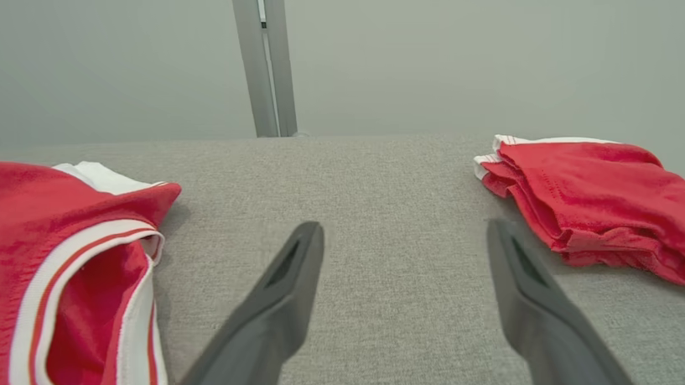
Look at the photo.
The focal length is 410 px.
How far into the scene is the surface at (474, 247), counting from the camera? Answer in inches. Somewhere near 11.2in.
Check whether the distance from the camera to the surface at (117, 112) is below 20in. No.
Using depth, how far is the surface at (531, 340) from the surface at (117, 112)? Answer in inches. Close to 32.0in.
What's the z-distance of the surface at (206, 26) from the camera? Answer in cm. It's about 67.2cm away.
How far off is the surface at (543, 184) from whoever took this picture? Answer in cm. Around 27.7cm.
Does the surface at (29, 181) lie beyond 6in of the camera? Yes.
